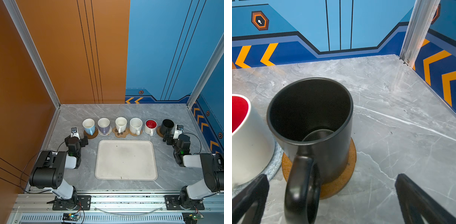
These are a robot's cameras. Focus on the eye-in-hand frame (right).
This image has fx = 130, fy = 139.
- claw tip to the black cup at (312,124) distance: 10.7 cm
